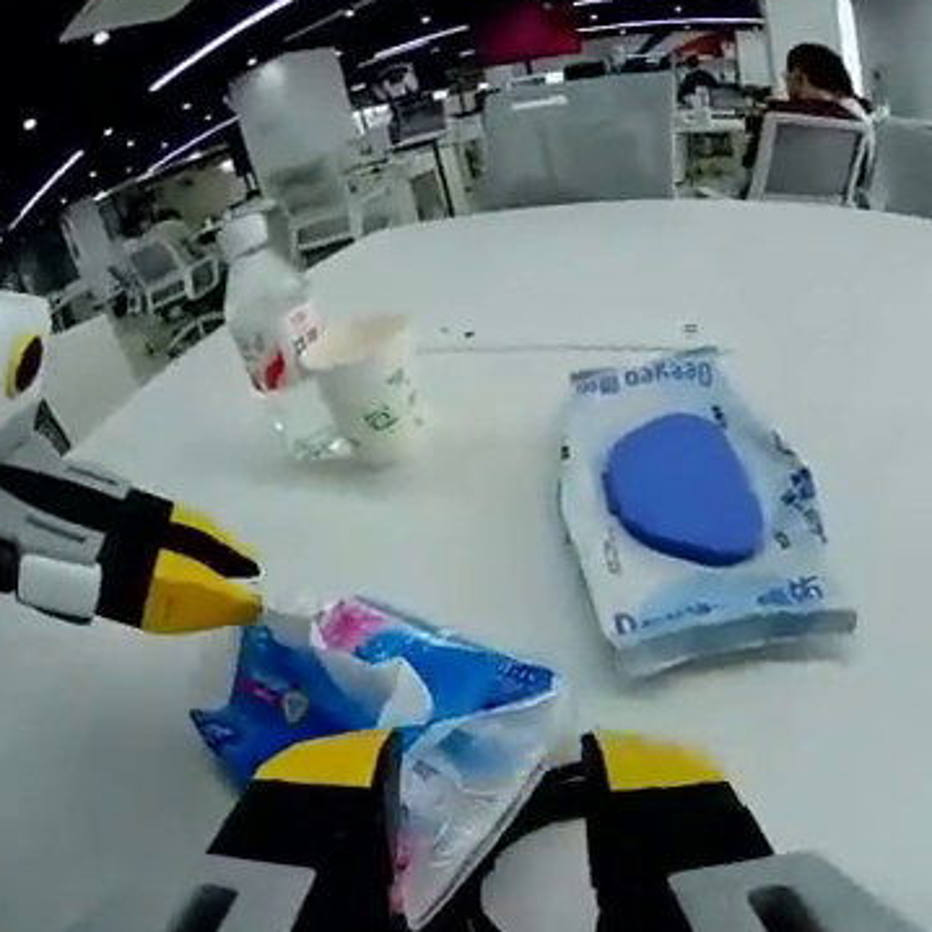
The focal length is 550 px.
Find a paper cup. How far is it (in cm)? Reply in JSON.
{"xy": [362, 364], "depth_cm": 31.6}
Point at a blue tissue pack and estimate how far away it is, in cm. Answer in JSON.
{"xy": [689, 507], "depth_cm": 26.0}
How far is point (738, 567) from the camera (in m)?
0.234
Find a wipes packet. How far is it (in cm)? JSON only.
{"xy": [349, 663], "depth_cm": 16.7}
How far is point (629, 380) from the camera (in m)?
0.346
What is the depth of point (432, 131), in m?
3.289
